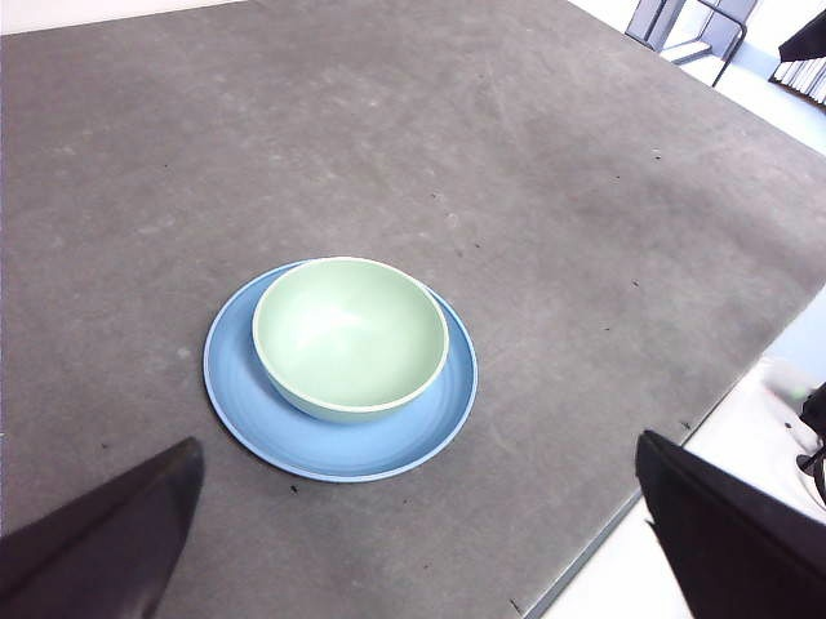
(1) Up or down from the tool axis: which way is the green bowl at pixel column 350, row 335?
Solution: Down.
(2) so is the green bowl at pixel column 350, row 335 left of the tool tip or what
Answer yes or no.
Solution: Yes.
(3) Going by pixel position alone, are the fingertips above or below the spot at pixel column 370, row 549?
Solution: Above.
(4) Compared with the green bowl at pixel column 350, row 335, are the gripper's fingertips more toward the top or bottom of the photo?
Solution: Bottom.
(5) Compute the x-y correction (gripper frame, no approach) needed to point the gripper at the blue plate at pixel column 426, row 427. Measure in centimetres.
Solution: 0.2 cm right and 16.0 cm down.
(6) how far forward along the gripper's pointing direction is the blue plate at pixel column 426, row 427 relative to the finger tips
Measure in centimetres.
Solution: 26.7 cm.
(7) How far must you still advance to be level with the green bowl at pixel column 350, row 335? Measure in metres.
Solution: 0.332 m.
